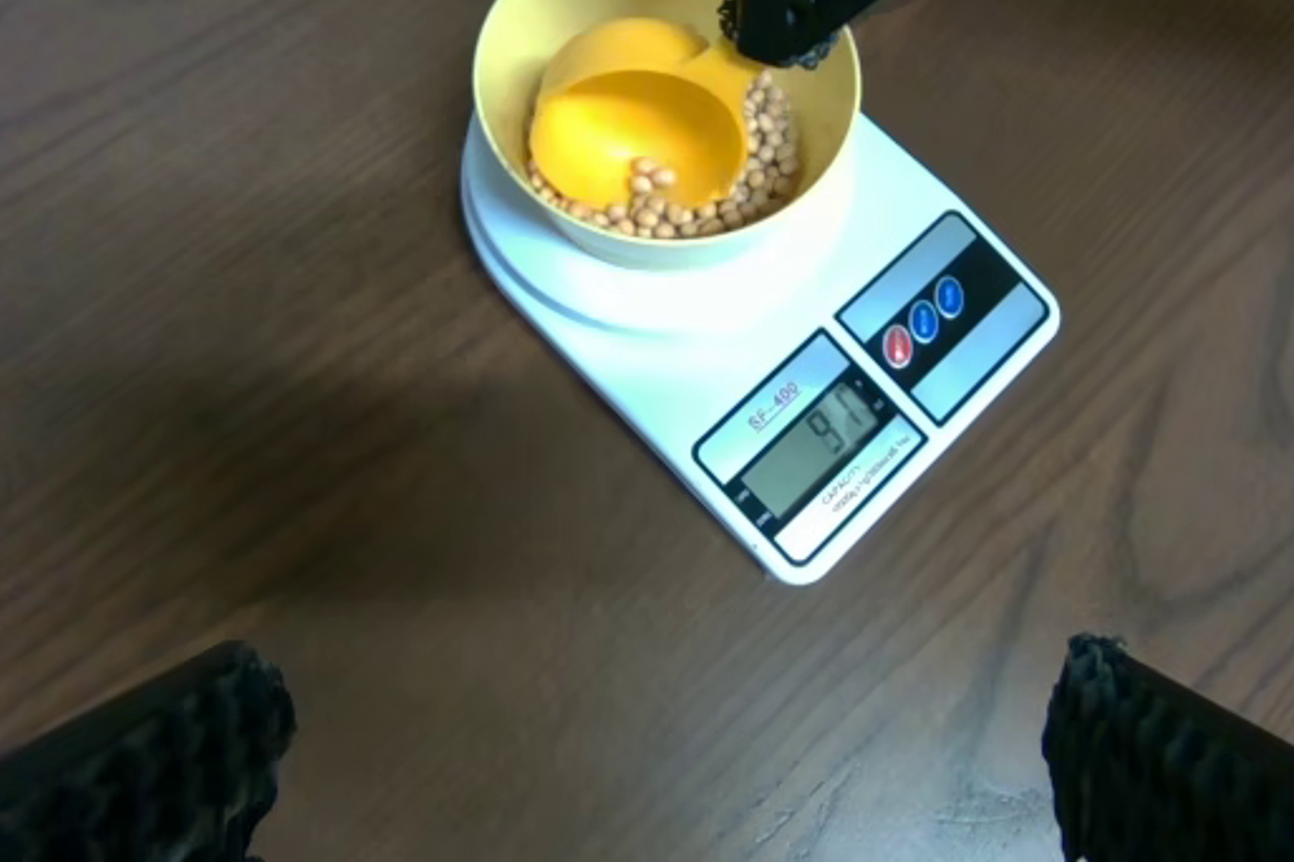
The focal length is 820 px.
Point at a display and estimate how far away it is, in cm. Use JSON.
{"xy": [833, 424], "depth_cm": 28.7}
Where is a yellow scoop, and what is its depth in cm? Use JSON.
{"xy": [644, 89], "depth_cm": 23.1}
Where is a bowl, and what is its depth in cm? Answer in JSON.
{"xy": [548, 1], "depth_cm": 27.2}
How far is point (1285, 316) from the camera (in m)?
0.33
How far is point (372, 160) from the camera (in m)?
0.33
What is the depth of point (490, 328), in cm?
31.1
